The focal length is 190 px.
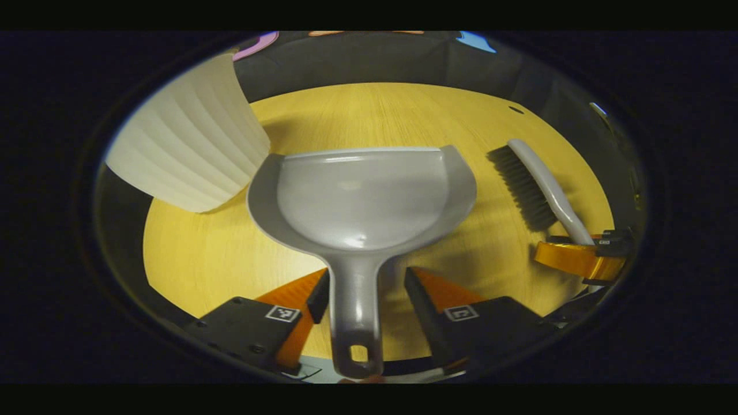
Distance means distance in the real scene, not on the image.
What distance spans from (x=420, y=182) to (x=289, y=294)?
6.13 inches

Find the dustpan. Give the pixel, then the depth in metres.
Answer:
[360,193], 0.172 metres

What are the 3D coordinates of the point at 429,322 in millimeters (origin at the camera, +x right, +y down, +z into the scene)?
(29, 63, 69)

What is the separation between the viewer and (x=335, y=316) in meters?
0.092

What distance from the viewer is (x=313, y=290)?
0.318 feet

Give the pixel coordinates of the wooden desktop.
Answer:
[219, 259]

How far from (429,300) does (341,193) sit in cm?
12.9

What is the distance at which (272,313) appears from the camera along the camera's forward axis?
6.4 cm

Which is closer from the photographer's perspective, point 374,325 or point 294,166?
point 374,325

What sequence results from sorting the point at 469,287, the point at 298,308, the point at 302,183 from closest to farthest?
the point at 298,308 → the point at 469,287 → the point at 302,183

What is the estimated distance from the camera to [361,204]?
16.7 centimetres

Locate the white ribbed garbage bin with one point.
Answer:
[184,144]

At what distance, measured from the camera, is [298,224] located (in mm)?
157

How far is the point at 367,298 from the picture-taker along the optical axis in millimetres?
99

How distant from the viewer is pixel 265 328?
51 millimetres

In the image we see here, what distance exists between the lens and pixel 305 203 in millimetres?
168

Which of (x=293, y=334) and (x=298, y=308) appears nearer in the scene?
(x=293, y=334)

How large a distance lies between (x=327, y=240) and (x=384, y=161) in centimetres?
10.7

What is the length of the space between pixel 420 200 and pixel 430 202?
1.0 centimetres

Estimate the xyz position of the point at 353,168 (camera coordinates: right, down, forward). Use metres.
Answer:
(-0.016, -0.048, 0.183)
